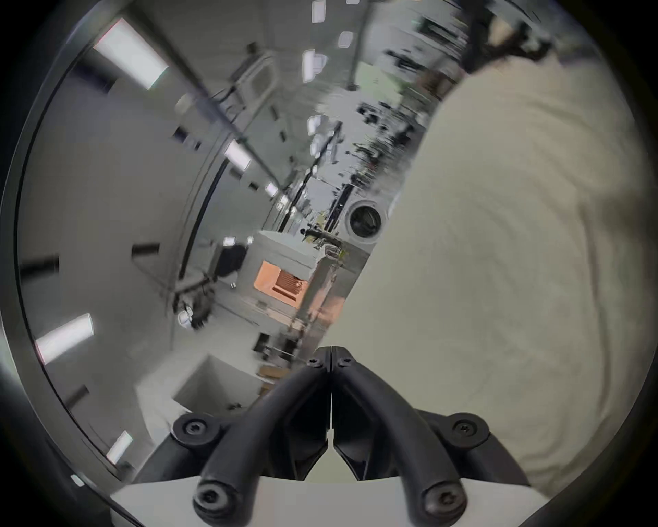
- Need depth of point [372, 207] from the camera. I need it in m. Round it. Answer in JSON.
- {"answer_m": 2.0}
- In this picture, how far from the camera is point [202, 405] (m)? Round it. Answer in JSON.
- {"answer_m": 4.3}
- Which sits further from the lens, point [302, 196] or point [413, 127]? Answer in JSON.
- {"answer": "point [302, 196]"}
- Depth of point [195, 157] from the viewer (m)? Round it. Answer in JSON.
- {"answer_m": 4.3}
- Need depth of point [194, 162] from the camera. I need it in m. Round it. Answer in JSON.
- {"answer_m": 4.4}
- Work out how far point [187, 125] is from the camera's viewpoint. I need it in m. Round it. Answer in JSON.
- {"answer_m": 3.3}
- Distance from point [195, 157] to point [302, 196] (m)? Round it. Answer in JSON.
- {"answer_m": 5.2}
